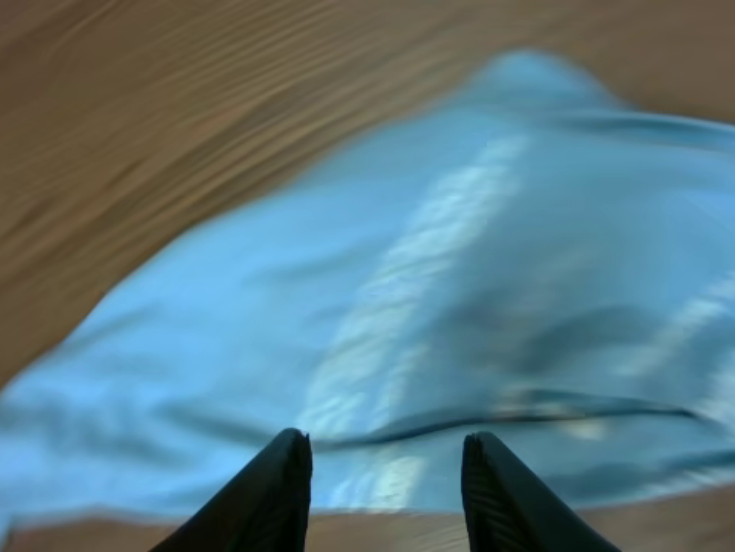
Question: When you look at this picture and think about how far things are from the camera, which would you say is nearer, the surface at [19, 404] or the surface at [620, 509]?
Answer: The surface at [620, 509]

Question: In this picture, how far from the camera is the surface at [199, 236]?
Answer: Approximately 28.3 cm

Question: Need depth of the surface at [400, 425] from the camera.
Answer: Approximately 26.7 cm

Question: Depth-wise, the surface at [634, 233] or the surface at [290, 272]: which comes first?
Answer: The surface at [634, 233]

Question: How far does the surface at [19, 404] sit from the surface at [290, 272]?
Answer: Approximately 20.1 cm

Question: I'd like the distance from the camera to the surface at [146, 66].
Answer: Approximately 28.1 cm

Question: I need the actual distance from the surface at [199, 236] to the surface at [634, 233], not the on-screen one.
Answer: Approximately 22.9 cm

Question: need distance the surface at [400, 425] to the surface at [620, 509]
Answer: Approximately 11.9 cm

